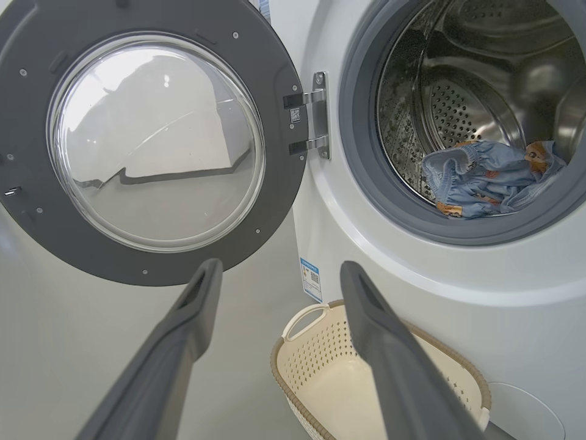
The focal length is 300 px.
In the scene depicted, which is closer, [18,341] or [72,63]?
[72,63]

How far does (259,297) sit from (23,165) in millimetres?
572

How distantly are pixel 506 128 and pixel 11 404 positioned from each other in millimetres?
1127

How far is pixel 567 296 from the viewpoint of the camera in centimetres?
31.9

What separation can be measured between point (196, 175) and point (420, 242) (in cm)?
34.1

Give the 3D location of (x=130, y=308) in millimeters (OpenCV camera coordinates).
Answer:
(-436, 240, 771)

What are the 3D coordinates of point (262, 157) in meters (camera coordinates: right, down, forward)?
(-0.047, -0.095, 0.459)

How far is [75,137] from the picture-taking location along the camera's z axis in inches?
13.69

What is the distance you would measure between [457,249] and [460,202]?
0.08 meters

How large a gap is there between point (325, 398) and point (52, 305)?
0.80m

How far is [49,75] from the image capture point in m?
0.32

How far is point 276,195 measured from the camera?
50.2 centimetres

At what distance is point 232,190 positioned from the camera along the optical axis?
1.511ft

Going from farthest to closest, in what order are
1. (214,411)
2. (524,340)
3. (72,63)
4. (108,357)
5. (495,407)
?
(108,357) → (214,411) → (495,407) → (524,340) → (72,63)

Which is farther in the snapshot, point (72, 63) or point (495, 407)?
point (495, 407)

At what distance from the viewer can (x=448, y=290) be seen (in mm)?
435

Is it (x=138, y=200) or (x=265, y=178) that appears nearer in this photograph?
(x=138, y=200)

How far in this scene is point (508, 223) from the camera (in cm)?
34.9

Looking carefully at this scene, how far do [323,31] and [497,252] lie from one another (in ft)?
1.22

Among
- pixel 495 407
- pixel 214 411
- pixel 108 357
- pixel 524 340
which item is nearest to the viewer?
pixel 524 340

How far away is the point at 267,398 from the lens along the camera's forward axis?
21.16 inches

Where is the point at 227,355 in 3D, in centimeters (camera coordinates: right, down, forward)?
(-13.7, 28.7, 62.2)

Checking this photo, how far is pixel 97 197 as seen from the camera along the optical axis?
1.230 feet
